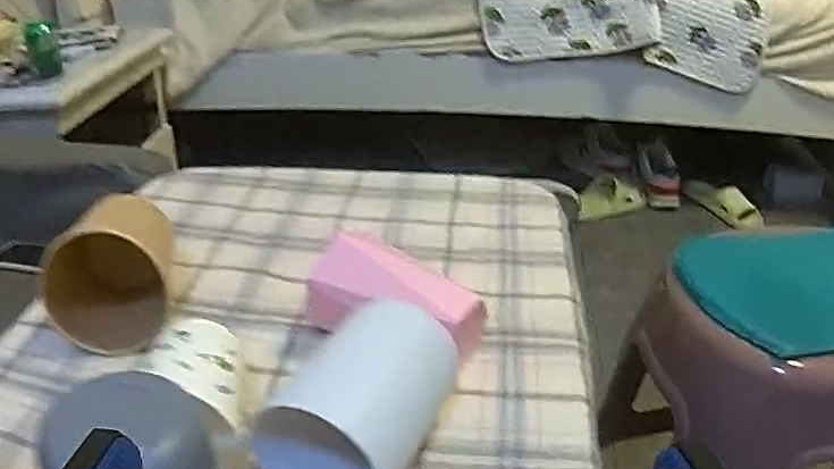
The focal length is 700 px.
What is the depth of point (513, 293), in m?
0.489
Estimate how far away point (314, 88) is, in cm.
157.5
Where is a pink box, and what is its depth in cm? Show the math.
Pixel: (357, 270)
Edge pixels: (310, 274), (485, 312)
Size in pixels = √((485 − 310)² + (312 − 274)²) = 179 px
True size ≈ 10.6 cm
Distance from the camera = focal length × true size / size in pixels = 700 × 10.6 / 179 = 41.5 cm
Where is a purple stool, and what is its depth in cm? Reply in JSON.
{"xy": [793, 353], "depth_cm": 48.4}
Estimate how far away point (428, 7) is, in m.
1.495
